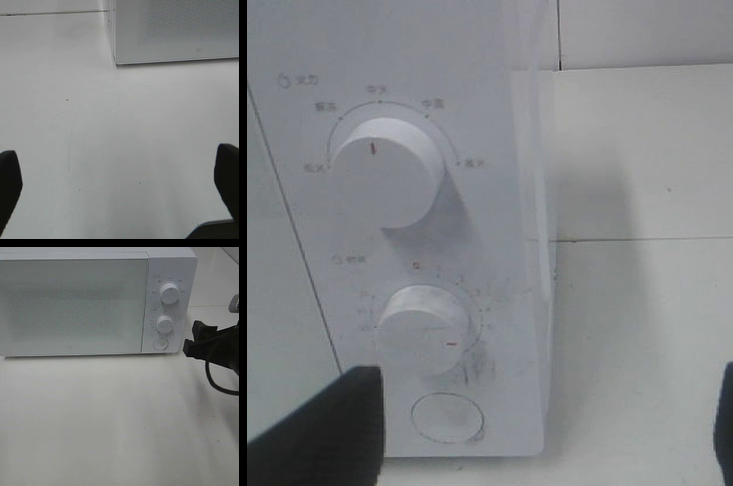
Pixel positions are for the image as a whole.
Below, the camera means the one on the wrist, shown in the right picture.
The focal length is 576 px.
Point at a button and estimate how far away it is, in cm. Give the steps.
Pixel: (447, 418)
Endpoints: (411, 417), (482, 417)
Apparent size = 482 - 411 = 71 px
True size ~ 3.5 cm
Depth = focal length * true size / apparent size = 576 * 3.5 / 71 = 28.4 cm
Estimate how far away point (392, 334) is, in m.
0.239
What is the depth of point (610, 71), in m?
1.016
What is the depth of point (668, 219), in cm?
55.2
